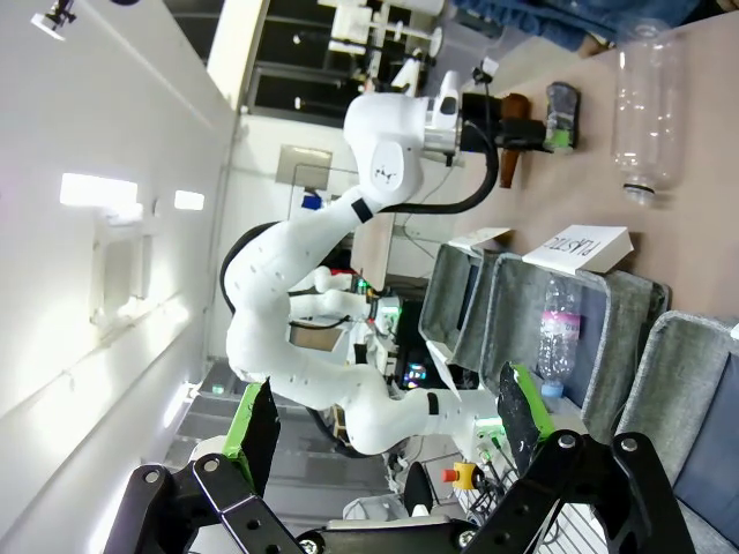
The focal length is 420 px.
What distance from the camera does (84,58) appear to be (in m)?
1.78

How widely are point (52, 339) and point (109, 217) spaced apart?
99.8 centimetres

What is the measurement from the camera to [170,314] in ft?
12.94

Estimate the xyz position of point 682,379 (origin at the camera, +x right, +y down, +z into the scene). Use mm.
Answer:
(306, 92, 325)

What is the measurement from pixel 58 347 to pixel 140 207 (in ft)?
4.74

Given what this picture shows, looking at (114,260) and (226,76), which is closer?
(114,260)

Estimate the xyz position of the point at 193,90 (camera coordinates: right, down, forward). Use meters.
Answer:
(-1.804, -1.996, 3.742)

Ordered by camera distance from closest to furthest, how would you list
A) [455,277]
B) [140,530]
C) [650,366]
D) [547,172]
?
[140,530], [650,366], [547,172], [455,277]

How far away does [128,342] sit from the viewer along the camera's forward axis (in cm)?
296.1

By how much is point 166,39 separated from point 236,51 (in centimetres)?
291.7

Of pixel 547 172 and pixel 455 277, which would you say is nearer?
pixel 547 172

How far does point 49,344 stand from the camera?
6.168 feet

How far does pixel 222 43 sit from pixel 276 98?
4.093 feet

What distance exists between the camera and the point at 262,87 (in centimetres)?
566.3

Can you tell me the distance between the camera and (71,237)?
2.07m

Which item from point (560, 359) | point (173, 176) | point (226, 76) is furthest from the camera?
point (226, 76)

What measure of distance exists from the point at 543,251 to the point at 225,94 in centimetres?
601.8

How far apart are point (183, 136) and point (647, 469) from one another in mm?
4427

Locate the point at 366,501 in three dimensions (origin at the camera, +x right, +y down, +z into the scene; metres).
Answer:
(-0.022, 1.463, 2.608)

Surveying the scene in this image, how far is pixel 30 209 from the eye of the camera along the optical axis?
1.63 m

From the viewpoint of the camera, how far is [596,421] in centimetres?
40.1

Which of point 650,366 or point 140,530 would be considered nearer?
point 140,530

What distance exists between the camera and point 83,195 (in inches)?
84.71
